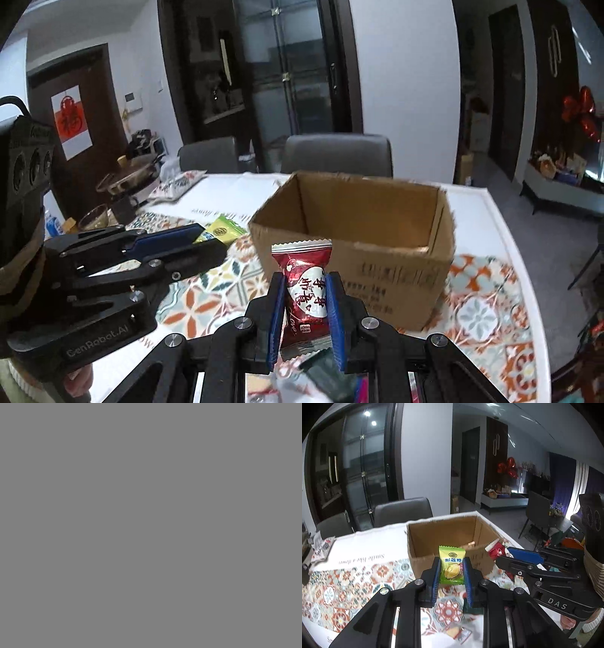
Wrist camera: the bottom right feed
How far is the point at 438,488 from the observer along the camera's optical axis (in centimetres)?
137.0

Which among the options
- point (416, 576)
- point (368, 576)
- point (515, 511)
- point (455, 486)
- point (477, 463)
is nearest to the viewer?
point (416, 576)

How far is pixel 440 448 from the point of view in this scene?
1.091 metres

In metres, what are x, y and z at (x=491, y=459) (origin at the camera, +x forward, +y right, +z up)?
(2.085, 0.888, 1.585)

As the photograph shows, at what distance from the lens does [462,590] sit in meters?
0.313

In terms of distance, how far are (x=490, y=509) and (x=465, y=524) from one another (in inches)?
87.89

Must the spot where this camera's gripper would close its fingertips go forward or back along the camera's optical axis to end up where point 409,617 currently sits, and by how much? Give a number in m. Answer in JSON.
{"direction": "back", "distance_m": 0.083}

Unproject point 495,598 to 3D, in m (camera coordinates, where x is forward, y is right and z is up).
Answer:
(0.062, 0.028, -0.043)

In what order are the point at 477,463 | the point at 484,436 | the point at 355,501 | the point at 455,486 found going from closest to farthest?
the point at 355,501 → the point at 484,436 → the point at 477,463 → the point at 455,486

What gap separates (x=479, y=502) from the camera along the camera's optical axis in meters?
2.704

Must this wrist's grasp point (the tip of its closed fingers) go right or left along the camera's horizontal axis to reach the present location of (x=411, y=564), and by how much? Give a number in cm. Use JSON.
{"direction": "left", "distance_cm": 8.2}

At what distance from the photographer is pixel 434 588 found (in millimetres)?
79

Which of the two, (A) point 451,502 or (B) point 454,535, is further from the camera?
(A) point 451,502

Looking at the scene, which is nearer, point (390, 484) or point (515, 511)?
point (390, 484)

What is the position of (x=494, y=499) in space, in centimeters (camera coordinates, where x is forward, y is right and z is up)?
(224.1, 90.0, 65.6)

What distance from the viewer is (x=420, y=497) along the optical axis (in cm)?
70.2

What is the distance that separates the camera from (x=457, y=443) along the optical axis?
2.858 metres

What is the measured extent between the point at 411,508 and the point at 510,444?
117.67 inches

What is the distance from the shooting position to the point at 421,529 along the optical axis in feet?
1.127

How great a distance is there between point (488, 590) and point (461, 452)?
3814 millimetres

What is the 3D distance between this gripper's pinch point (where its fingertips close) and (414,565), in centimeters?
12.4

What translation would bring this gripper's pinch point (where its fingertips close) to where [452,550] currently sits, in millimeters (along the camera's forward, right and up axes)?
(6, 2, 12)

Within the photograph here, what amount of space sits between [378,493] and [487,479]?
2205mm

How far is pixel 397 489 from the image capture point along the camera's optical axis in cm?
123.8

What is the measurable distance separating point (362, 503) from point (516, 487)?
11.430ft

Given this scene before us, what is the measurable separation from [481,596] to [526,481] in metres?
3.805
